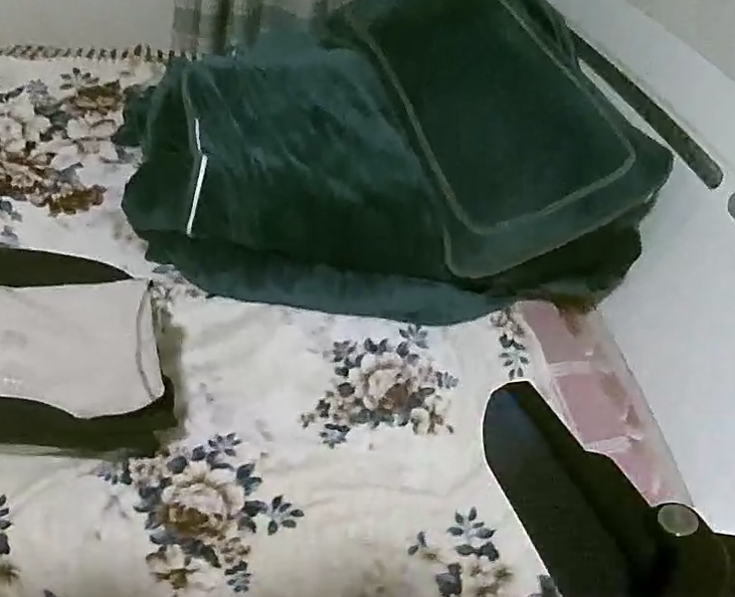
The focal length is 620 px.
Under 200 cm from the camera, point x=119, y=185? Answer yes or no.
Yes.
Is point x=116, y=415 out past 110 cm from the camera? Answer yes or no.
No.
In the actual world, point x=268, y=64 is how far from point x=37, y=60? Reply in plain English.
I'd say 68.5 cm.
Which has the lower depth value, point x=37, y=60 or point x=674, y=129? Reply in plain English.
Point x=674, y=129 sits closer.
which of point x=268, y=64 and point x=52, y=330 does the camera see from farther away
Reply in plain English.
That would be point x=268, y=64.
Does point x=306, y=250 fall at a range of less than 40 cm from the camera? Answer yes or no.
No.
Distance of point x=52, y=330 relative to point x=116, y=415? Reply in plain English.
Best guess: 11.8 cm.
